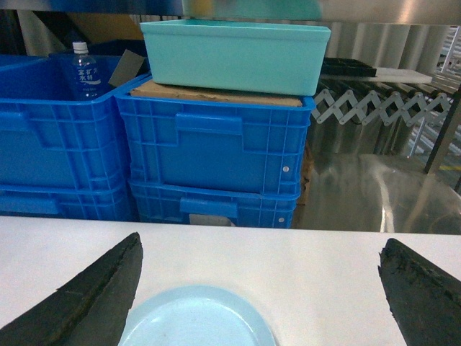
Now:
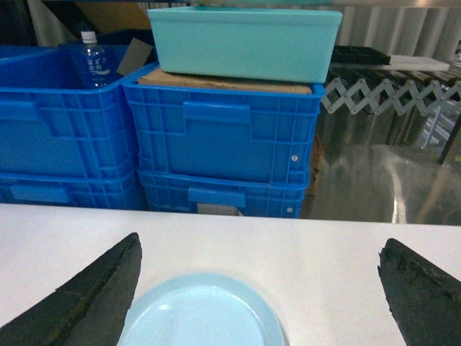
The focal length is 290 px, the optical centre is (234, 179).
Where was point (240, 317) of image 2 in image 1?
[233, 329]
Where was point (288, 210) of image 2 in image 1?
[280, 220]
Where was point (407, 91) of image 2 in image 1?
[392, 103]
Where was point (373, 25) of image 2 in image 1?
[359, 39]
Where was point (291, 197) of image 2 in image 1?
[282, 208]
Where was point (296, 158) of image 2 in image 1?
[287, 169]
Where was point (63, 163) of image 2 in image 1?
[53, 174]
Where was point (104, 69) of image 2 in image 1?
[95, 79]
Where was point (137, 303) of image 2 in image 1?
[130, 315]
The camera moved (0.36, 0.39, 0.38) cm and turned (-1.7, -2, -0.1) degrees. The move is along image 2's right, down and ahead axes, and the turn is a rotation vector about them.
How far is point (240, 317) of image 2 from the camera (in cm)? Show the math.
In image 1: (233, 329)
Lens distortion: small
Without the rotation = (233, 329) rotated by (1.7, 2, 0.1) degrees = (243, 318)
Disparity in x = 243 - 240 = 3 px, too small to triangulate
Depth by eye ≈ 34.2 cm
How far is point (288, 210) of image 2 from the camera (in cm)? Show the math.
In image 1: (280, 220)
Lens distortion: small
Without the rotation = (280, 220) rotated by (1.7, 2, 0.1) degrees = (290, 212)
Disparity in x = 290 - 288 = 2 px, too small to triangulate
Depth by eye ≈ 53.3 cm
